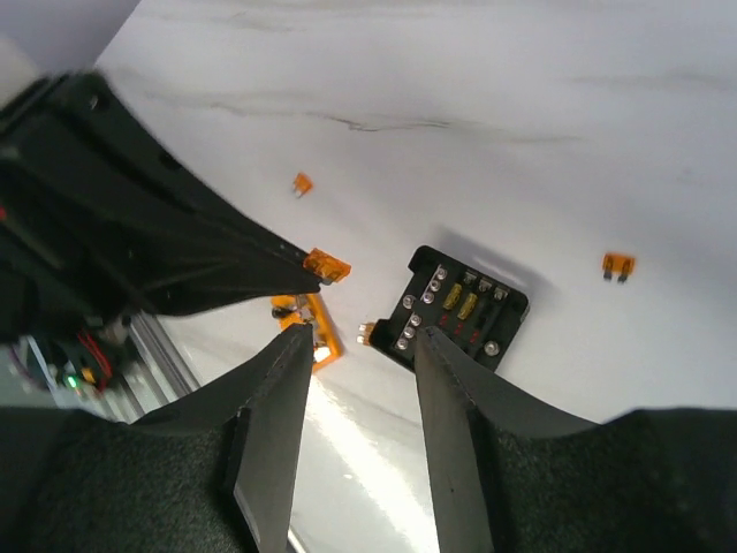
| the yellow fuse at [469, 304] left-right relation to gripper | Right. |
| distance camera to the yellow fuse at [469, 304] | 0.315 meters. |
